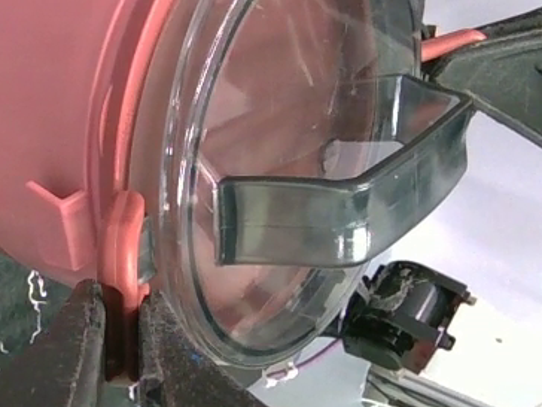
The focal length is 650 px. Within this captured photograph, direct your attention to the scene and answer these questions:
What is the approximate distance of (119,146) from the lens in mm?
154

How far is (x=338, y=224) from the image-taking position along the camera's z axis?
0.573 feet

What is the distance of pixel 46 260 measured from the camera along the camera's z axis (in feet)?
0.58

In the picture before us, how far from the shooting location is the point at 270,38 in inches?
7.74

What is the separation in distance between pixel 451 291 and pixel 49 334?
52.3cm

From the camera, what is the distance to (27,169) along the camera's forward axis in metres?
0.17

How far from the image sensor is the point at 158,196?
0.505 feet

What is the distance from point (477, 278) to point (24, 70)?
79.1 centimetres

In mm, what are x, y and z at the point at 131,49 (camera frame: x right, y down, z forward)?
(-33, -37, 151)

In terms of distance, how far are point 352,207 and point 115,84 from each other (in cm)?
6.8

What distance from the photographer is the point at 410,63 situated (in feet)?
0.80

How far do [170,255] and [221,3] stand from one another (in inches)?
2.45

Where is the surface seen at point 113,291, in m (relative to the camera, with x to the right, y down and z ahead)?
(-0.032, 0.018, 0.127)

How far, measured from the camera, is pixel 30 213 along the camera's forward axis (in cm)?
16.9

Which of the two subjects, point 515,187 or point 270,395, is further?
point 515,187

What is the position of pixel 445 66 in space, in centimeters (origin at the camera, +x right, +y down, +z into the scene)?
(6.3, -5.1, 26.0)

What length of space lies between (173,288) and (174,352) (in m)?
0.07

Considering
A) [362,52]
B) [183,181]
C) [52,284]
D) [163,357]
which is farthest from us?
[52,284]

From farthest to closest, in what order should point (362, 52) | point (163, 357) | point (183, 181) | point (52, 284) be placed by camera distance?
point (52, 284) → point (362, 52) → point (183, 181) → point (163, 357)

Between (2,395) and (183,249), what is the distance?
86 mm

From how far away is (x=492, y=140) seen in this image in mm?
807

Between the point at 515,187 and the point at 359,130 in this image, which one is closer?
the point at 359,130
